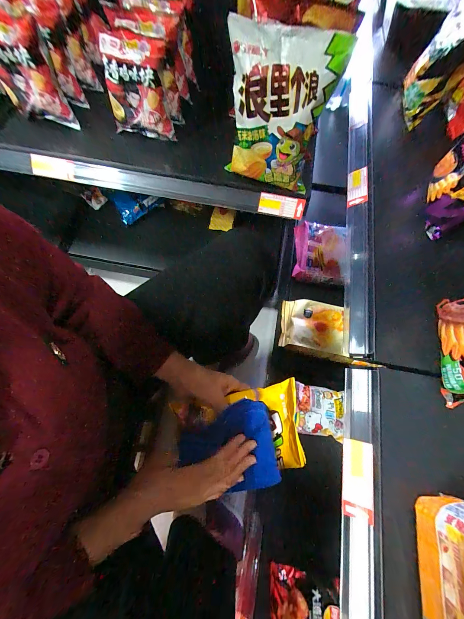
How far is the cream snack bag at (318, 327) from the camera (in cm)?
68.6
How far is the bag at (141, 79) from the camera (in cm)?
47.5
